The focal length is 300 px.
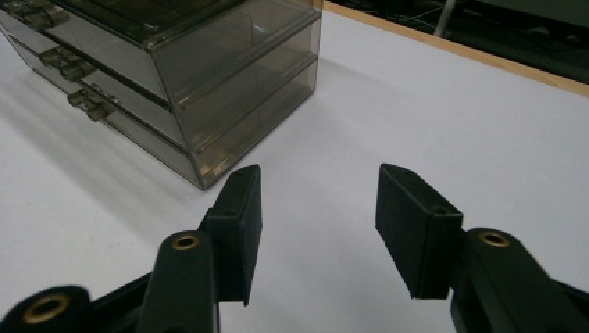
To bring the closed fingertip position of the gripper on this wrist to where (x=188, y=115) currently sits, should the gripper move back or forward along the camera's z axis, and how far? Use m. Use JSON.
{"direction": "forward", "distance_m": 0.043}

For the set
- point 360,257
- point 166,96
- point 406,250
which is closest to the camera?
point 406,250

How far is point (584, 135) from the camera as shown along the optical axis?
9.26 inches

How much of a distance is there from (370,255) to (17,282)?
196 mm

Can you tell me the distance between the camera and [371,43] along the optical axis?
321 millimetres

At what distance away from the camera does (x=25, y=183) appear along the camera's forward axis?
0.205 metres

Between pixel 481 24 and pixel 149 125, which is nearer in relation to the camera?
pixel 149 125

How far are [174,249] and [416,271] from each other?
5.8 centimetres

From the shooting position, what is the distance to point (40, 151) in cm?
22.2

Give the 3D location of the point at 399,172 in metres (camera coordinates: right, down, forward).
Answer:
(0.032, 0.002, 0.093)

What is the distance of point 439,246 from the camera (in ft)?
0.236

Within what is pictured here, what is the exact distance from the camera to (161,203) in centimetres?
19.6

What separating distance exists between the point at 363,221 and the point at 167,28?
0.148 meters

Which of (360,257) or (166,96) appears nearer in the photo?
(166,96)

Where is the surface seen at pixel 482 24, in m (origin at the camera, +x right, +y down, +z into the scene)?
(0.999, -0.753, 1.586)

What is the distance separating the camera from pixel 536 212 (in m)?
0.193

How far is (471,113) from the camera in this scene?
0.250 metres

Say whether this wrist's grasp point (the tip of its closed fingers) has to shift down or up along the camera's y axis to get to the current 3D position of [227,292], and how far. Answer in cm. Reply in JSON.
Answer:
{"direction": "down", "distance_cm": 2.5}

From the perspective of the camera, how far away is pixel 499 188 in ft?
0.670

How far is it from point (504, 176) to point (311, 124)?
14.3cm

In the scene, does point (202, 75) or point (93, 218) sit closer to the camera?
point (202, 75)

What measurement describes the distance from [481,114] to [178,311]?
274 millimetres

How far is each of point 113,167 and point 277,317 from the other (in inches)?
6.10

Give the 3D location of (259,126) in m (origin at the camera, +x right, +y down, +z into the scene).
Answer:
(-0.025, -0.028, 0.216)

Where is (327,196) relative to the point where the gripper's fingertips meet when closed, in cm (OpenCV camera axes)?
(1.3, 1.3, 8.7)

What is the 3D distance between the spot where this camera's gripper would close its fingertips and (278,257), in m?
0.078

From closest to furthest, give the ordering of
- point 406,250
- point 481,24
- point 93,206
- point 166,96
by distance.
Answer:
point 406,250 < point 166,96 < point 93,206 < point 481,24
